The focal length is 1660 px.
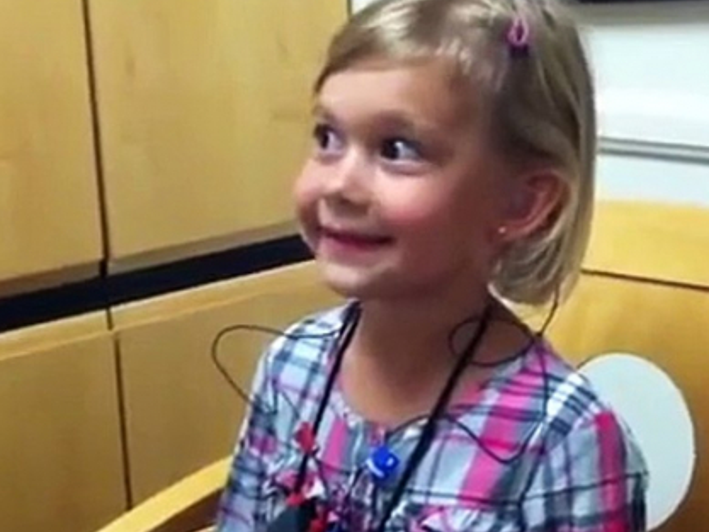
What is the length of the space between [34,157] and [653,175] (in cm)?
64

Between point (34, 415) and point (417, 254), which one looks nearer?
point (417, 254)

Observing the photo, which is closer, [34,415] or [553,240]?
[553,240]

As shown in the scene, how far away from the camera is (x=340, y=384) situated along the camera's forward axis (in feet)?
4.23

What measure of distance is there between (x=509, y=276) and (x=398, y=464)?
163 millimetres

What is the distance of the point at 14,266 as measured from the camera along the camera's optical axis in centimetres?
174

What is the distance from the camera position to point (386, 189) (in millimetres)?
1170

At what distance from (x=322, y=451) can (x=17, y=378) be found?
0.60m

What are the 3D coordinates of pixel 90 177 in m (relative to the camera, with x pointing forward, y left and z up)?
(1.80, 0.29, 0.10)

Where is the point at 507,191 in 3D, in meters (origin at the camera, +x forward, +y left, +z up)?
(1.19, -0.11, 0.05)

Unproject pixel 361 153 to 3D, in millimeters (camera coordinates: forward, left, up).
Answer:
(1187, -5, 80)

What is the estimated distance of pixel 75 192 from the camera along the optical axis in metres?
1.78

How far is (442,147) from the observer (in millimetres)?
1169

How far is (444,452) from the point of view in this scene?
3.94 feet

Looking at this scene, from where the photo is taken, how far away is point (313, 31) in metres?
1.99

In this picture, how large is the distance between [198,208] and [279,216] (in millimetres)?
126

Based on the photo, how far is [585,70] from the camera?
1.21 metres

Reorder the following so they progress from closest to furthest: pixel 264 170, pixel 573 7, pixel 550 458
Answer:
pixel 550 458 → pixel 573 7 → pixel 264 170

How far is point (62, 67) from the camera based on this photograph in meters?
1.75

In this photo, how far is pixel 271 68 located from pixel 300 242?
0.23 meters

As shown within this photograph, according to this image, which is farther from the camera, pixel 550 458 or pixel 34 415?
pixel 34 415

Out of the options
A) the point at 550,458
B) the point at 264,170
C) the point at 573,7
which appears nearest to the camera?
the point at 550,458

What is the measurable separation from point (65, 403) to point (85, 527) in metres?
0.15
